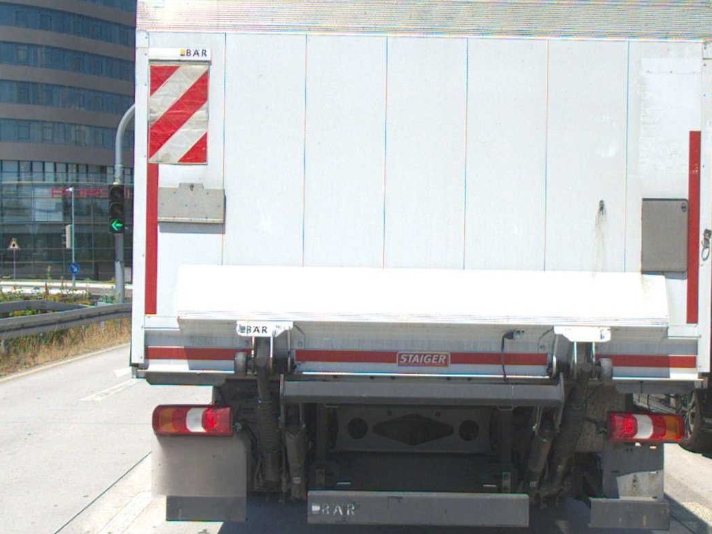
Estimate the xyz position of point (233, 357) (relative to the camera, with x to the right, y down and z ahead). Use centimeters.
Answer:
(-53, 37, 476)

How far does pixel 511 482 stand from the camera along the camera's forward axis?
5097mm

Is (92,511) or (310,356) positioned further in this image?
(92,511)

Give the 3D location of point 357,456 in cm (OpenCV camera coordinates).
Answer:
(1, 87, 532)

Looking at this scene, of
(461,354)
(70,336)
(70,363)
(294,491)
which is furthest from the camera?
(70,336)

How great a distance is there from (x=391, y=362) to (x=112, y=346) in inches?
687

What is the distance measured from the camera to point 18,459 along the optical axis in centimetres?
886

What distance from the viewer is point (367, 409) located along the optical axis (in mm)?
5208

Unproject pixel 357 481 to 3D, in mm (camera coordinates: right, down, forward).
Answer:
(6, 982, 5310)

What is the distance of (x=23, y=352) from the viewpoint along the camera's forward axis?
18.1 metres

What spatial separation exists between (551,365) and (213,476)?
1587mm

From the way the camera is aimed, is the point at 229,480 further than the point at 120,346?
No

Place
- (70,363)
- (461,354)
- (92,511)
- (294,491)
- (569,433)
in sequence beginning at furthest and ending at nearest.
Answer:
(70,363) > (92,511) > (569,433) > (294,491) > (461,354)

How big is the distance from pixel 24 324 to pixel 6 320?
1.07 metres

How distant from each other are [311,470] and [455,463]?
0.70m

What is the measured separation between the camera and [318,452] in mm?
5027

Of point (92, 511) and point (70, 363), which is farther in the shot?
point (70, 363)

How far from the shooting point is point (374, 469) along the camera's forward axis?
529 cm

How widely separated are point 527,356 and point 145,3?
2.20m

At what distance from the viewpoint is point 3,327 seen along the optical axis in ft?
55.7

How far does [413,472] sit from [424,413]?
33cm

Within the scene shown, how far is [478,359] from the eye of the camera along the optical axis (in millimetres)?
4747

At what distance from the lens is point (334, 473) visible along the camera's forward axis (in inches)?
206
